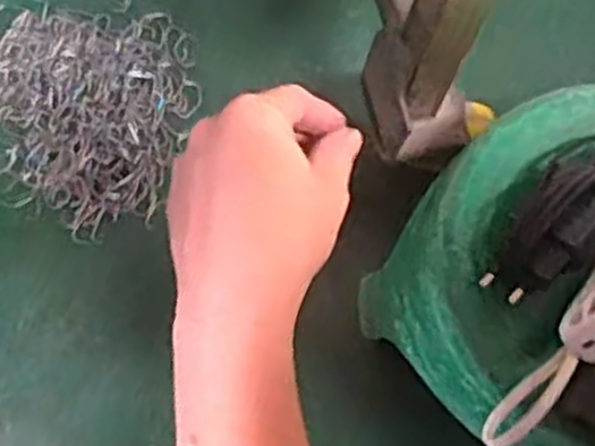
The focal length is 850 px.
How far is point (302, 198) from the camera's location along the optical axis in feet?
1.096

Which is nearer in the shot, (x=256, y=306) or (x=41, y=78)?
(x=256, y=306)

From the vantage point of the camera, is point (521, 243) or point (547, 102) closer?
point (521, 243)

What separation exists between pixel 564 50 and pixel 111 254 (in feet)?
1.269

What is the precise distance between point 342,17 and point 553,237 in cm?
33.9

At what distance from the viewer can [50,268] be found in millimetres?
606

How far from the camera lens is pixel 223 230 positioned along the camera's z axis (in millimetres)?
324

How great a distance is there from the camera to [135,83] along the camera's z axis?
0.645m

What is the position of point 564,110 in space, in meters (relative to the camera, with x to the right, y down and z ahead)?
(0.150, -0.063, 0.484)

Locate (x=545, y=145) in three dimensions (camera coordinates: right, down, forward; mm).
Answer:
(137, -43, 478)

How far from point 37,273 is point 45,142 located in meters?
0.099

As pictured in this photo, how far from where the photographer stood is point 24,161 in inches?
24.56

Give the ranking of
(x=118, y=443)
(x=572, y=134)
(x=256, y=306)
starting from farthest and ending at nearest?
(x=118, y=443) → (x=572, y=134) → (x=256, y=306)

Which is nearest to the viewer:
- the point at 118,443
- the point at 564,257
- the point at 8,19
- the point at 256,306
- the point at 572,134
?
the point at 256,306

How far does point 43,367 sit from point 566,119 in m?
0.378

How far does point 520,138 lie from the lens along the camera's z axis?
0.478 metres

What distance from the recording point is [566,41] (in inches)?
26.74

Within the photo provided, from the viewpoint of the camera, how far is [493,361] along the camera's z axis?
0.452m

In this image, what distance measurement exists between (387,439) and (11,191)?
32.2 centimetres

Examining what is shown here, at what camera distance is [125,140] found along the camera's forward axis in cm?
62.8

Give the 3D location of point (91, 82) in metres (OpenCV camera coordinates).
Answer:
(-0.158, -0.108, 0.642)

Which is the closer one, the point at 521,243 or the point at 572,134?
the point at 521,243

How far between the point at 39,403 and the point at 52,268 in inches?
3.73
